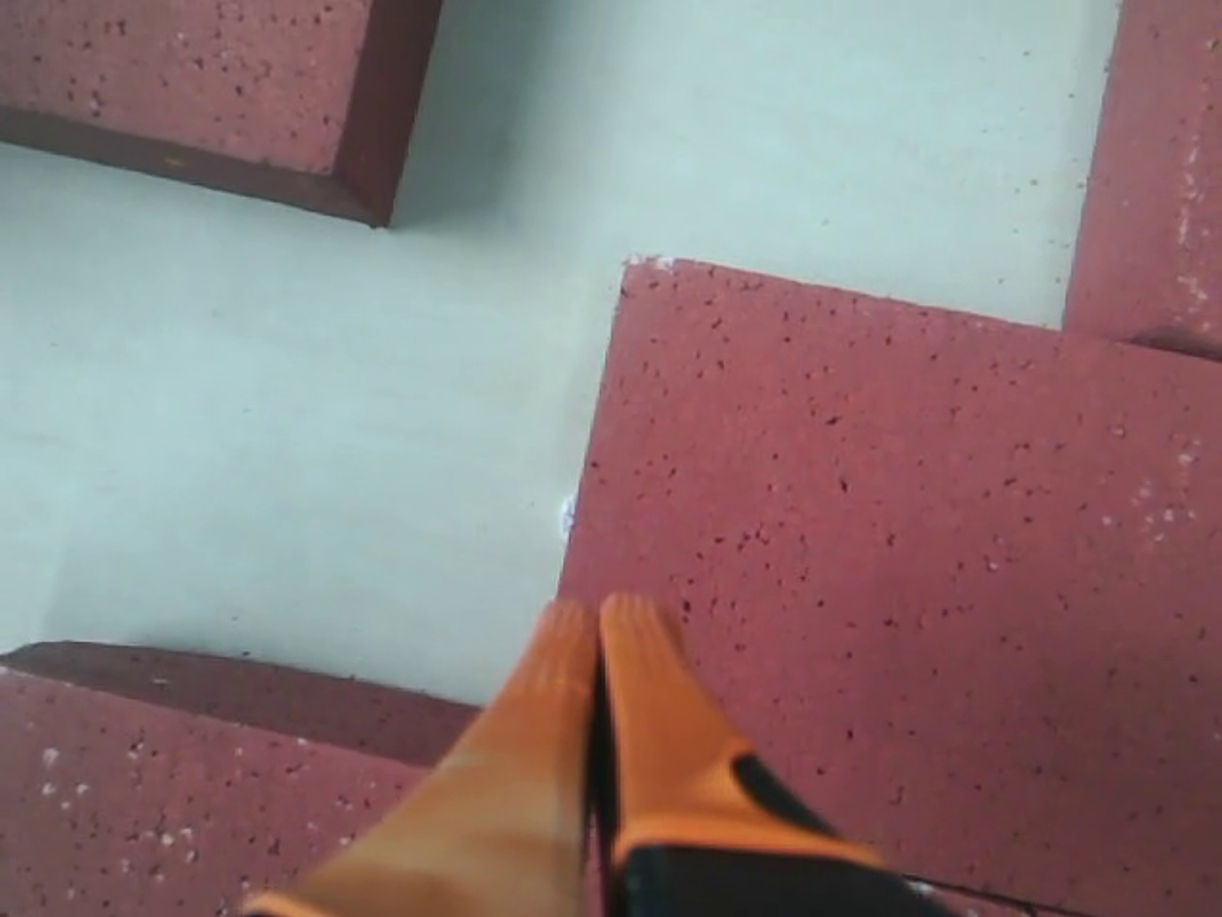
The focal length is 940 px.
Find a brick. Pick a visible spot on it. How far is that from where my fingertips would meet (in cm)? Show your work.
Where the fingertips would meet: pixel (603, 667), depth ≈ 12.0 cm
Brick: pixel (927, 530), depth ≈ 20.1 cm
Ahead = object depth - fingertip depth = 20.1 - 12.0 = 8.1 cm
Right of the fingertips ≈ 6.9 cm
Down from the fingertips ≈ -0.8 cm
Distance = sqrt(ahead^2 + right^2 + down^2) = sqrt(8.1^2 + 6.9^2 + (-0.8)^2) = 10.7 cm
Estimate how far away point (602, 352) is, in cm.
25.5
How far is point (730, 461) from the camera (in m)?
0.203
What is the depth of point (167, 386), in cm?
25.8
